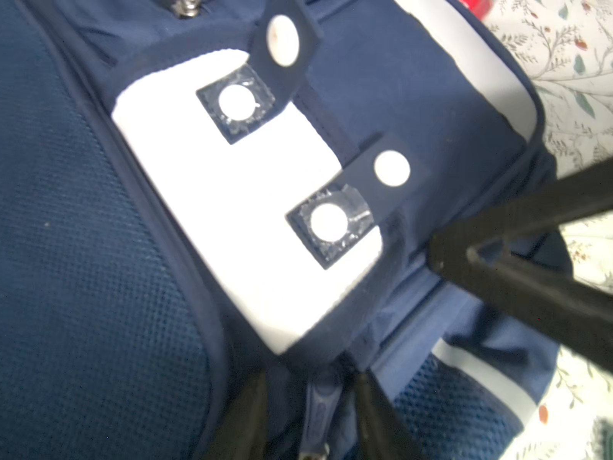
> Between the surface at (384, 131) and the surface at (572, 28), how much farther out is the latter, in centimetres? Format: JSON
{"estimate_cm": 19.2}
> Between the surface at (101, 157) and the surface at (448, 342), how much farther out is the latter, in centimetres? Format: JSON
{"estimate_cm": 3.5}
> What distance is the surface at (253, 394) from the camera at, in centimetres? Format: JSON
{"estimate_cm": 7.6}
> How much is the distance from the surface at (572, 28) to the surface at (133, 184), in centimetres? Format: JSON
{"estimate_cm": 48.8}
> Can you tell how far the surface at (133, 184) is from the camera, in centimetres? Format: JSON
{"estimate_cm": 9.1}
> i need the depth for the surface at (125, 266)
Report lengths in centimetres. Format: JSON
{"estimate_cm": 8.4}
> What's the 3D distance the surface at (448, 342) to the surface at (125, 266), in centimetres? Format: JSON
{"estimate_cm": 14.1}
